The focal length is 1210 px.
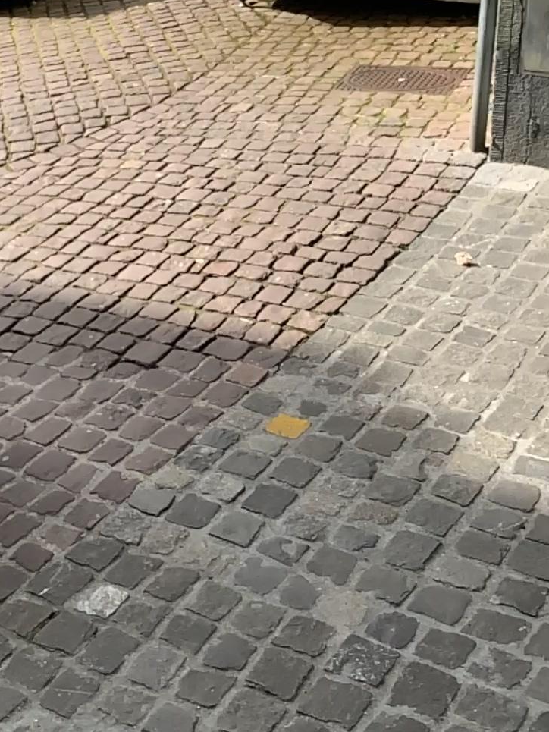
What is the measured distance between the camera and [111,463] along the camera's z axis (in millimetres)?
2900

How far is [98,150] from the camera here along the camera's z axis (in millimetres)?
4829

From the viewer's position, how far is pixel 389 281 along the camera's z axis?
3.67m

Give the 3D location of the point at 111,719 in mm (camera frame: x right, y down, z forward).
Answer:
(-283, 605, 2163)

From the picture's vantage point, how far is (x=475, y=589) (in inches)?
95.8

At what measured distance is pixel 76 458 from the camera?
2.93 m

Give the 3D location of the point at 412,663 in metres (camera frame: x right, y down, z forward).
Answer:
(0.25, 0.53, 2.26)

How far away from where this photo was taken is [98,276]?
3.83 m

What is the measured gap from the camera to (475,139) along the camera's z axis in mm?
4408

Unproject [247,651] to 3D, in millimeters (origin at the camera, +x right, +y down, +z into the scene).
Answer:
(-51, 521, 2303)

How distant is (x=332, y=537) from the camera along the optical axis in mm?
2603

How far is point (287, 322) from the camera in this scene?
11.5 feet
